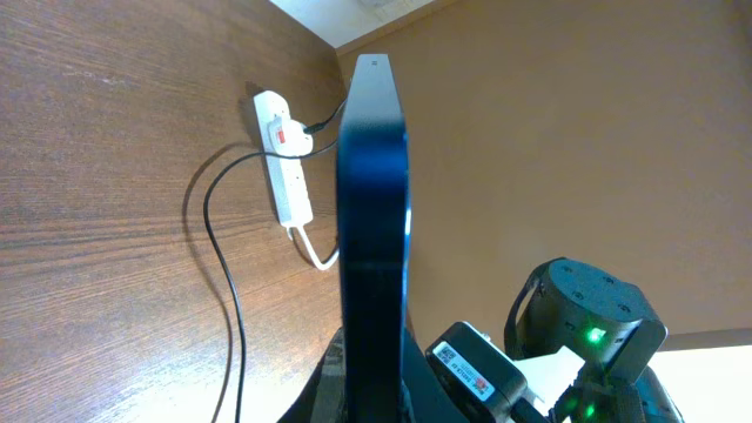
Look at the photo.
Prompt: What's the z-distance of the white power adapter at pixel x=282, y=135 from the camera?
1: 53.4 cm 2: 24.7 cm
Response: 1

